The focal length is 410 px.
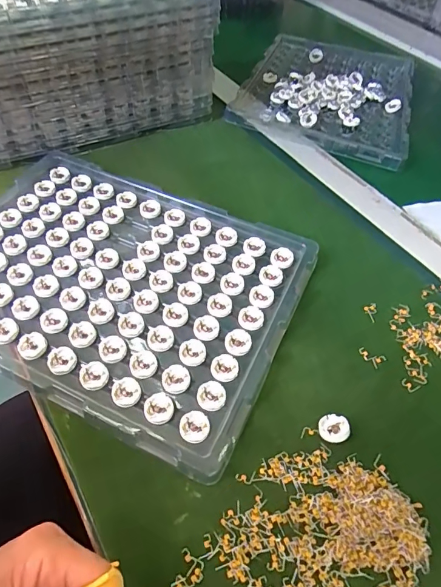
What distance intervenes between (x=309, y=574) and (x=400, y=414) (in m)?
0.142

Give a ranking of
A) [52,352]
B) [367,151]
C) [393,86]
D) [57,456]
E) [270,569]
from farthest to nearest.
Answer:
[393,86] → [367,151] → [52,352] → [57,456] → [270,569]

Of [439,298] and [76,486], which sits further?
[439,298]

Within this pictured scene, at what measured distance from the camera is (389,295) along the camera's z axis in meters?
0.414

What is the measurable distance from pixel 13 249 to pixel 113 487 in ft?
0.844

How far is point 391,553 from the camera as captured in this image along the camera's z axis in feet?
0.906

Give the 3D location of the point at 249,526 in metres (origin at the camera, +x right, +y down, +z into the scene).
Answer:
(0.020, 0.162, 0.288)

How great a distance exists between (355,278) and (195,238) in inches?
6.77

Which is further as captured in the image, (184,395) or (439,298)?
(439,298)

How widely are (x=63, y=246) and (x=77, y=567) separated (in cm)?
29.4

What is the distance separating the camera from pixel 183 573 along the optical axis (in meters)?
0.270

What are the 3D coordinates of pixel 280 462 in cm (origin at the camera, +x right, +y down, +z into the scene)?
(4.5, 12.8, 31.4)

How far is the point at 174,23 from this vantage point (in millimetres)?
466

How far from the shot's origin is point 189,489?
300 millimetres

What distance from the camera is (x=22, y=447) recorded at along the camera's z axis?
0.403m

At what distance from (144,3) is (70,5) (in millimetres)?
80

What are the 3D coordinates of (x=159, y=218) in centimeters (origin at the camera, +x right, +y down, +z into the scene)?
(-6.8, -8.3, 45.2)

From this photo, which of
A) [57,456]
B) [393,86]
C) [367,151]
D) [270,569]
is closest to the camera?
[270,569]

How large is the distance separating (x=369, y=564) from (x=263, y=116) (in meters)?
0.527

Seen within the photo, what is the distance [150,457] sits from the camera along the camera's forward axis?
0.310 m

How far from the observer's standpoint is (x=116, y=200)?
1.515 feet

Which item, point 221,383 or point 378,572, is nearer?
point 378,572

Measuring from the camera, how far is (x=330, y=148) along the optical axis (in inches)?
22.27
